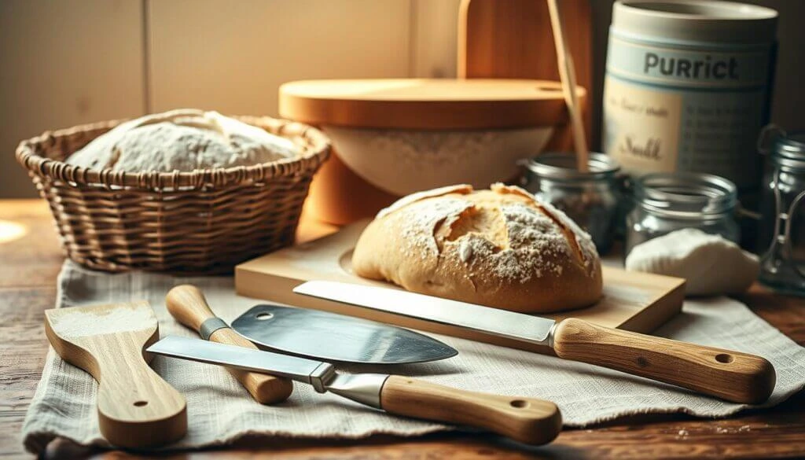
**Question:** Which object is bigger overall: the bread knife near (579, 340) or the wooden bowl lid near (424, 102)?
**Answer:** bread knife

**Question:** Tell me: the wooden bowl lid near (424, 102) or the bread knife near (579, 340), which is nearer the camera?
**Answer:** bread knife

**Question:** Need the sourdough bread loaf near (482, 249)'s length. (Unit: mm) Leave out the unit.
**Answer:** 170

